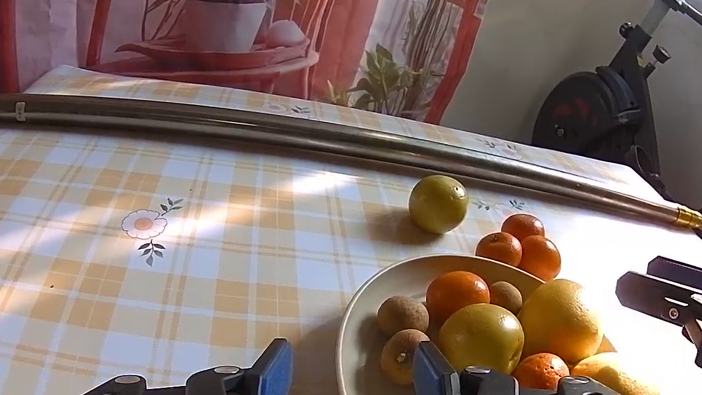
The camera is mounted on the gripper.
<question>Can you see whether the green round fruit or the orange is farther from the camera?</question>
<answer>the green round fruit</answer>
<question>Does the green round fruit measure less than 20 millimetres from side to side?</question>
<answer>no</answer>
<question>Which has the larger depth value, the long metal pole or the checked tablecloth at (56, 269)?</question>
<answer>the long metal pole</answer>
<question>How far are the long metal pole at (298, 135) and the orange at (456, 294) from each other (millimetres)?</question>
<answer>approx. 214 millimetres</answer>
